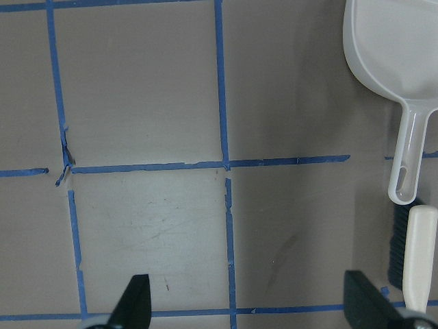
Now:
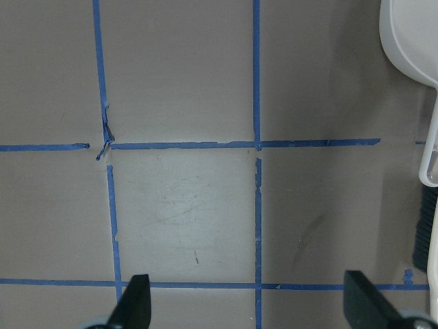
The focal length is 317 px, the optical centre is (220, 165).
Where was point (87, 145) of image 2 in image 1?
[46, 170]
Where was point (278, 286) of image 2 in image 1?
[253, 310]
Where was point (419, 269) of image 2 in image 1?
[394, 286]
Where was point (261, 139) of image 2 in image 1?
[230, 159]
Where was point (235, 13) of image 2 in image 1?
[198, 30]
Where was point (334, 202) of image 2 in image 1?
[306, 221]
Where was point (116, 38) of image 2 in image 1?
[74, 58]
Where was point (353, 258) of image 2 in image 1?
[328, 278]
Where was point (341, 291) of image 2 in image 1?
[317, 312]
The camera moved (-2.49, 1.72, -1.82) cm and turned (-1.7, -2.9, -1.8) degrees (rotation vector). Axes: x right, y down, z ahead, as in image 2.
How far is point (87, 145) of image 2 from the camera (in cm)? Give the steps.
Match in image 1: (46, 170)
Lens distortion: small
Corrected for the turn = (46, 170) rotated by (1.7, 2.9, 1.8) degrees = (66, 156)
Disparity in x = 66 − 87 = -21 px
Pixels from centre = 66 − 220 = -154 px
Depth = (focal length × move right − pixels from centre × move ahead) / disparity = (317 × (-2.49) − (-154) × (-1.82)) / (-21) = (-789.33 − 280.28) / (-21) = -1069.61 / (-21) = 50.9 cm
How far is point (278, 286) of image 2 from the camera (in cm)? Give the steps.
Match in image 1: (253, 310)
Lens distortion: small
Corrected for the turn = (253, 310) rotated by (1.7, 2.9, 1.8) degrees = (264, 301)
Disparity in y = 301 − 286 = 15 px
Pixels from centre = 301 − 165 = 136 px
Depth = (focal length × move down − pixels from centre × move ahead) / disparity = (317 × 1.72 − 136 × (-1.82)) / 15 = (545.24 − (-247.52)) / 15 = 792.76 / 15 = 52.9 cm
